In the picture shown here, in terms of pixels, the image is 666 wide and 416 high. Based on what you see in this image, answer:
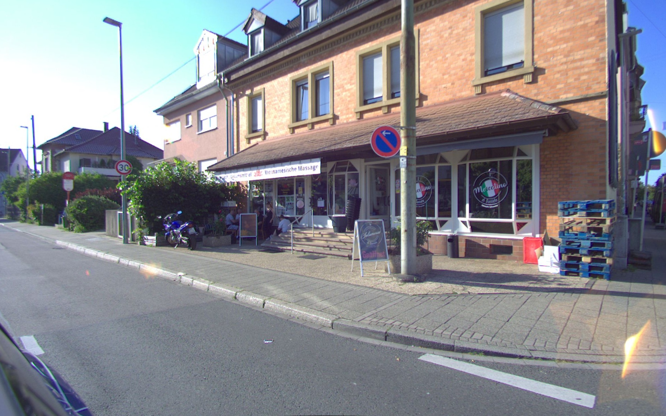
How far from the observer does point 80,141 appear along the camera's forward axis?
43265 millimetres

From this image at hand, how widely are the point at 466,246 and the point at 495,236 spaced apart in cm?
80

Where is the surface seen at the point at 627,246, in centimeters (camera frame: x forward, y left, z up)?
(711, -615, -79)

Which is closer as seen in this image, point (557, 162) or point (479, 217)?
point (557, 162)

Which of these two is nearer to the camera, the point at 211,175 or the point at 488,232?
the point at 488,232

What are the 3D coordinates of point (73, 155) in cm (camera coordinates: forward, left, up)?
(3821, 2815, 557)

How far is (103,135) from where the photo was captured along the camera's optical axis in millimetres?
43102

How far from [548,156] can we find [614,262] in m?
2.79

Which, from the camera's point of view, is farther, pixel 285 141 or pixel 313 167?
pixel 285 141

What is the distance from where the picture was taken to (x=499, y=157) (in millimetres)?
8584

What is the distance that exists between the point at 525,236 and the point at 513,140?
8.08 ft

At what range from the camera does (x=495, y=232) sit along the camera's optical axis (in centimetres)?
887

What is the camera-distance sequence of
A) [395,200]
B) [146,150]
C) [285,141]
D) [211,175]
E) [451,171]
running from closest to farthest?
[451,171]
[395,200]
[285,141]
[211,175]
[146,150]

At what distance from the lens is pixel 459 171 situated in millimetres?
9581

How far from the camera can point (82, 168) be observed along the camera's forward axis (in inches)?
1462

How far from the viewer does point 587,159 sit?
7.65 m

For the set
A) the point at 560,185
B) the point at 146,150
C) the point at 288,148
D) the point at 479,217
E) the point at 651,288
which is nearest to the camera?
the point at 651,288

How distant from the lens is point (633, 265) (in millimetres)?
7253

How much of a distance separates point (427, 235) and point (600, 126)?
15.6ft

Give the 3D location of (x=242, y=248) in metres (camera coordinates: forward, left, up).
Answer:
(12.28, 3.04, -1.42)

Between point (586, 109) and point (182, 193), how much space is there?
1393 cm

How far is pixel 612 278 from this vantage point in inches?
251

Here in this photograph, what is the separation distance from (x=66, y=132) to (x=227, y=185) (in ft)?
128
